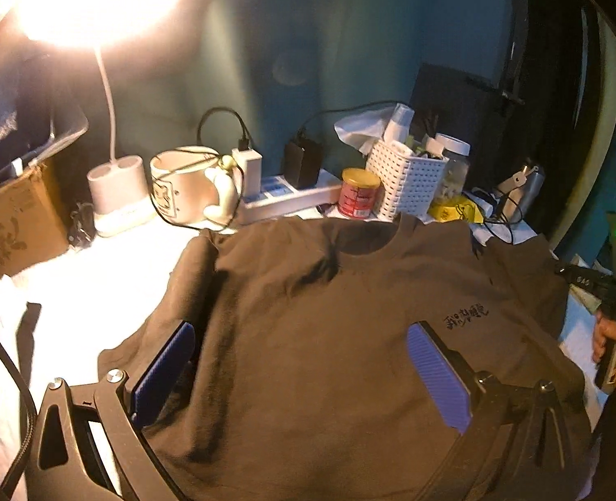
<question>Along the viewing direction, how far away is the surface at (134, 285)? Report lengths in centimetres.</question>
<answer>about 21.8 centimetres</answer>
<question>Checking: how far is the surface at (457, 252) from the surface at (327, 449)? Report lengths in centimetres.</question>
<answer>about 29.5 centimetres</answer>
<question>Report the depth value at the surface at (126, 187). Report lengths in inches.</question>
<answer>about 11.0 inches</answer>
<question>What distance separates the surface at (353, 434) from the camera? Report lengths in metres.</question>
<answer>about 0.149 metres</answer>
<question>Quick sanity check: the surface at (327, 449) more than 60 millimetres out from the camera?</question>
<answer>yes</answer>
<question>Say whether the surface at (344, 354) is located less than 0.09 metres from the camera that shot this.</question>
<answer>no</answer>
